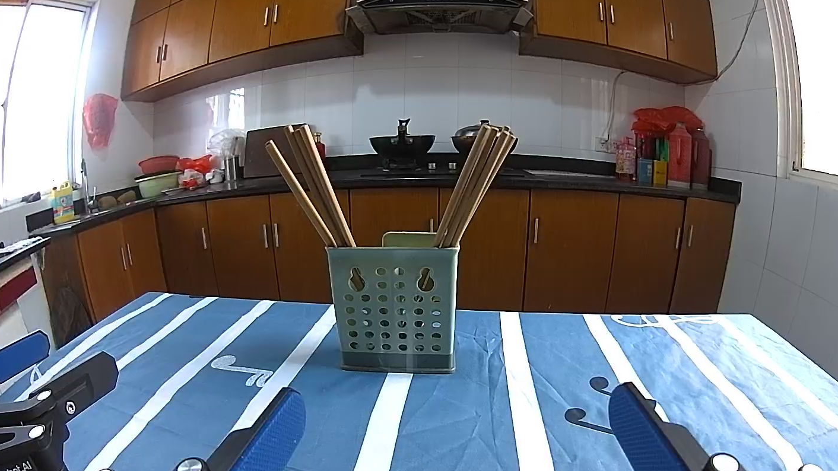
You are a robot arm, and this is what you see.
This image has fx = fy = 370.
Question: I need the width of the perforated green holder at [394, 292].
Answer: 12.8 centimeters.

